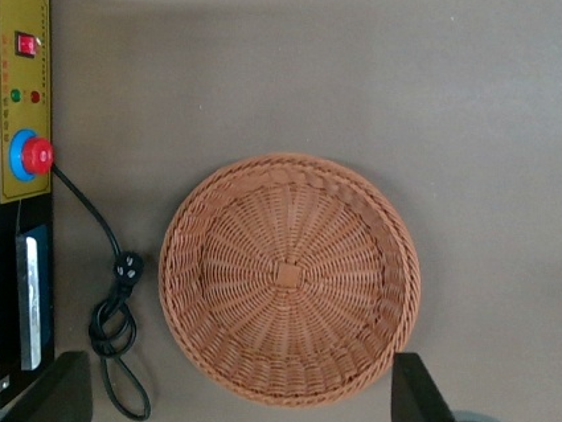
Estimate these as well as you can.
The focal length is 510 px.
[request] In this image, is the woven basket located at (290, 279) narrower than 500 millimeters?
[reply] yes
